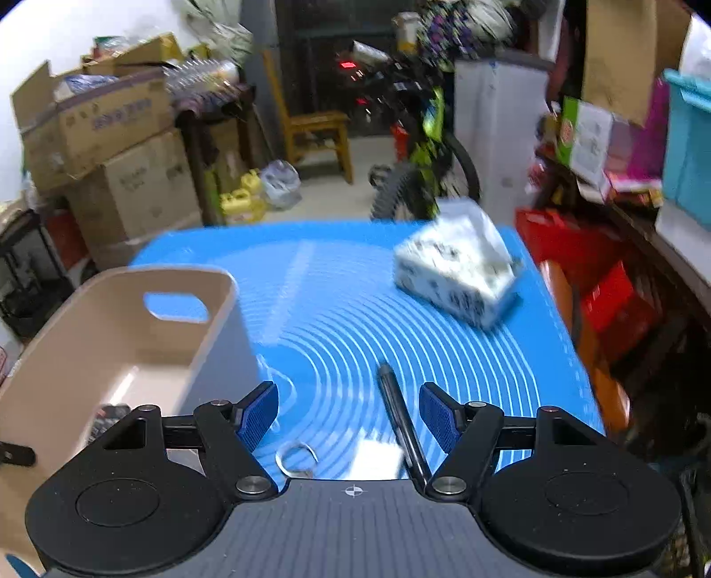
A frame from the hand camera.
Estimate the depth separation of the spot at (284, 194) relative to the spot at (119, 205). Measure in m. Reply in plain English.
By about 0.916 m.

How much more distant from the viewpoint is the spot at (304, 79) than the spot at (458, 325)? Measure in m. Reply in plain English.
Something like 2.028 m.

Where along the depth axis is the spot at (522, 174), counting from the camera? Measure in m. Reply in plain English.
Somewhere near 1.164 m.

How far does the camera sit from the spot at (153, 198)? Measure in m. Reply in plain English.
0.872 m, roughly.

